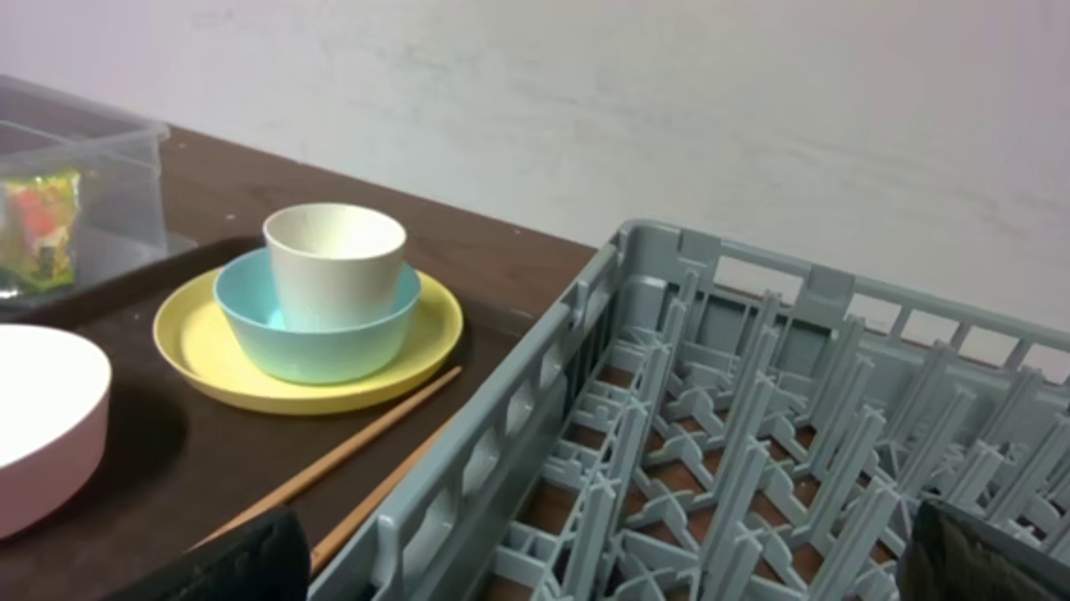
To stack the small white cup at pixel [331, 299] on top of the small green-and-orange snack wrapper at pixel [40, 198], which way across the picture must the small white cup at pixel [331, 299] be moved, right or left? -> Left
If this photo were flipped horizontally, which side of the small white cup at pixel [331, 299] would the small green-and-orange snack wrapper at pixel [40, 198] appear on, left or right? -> Right
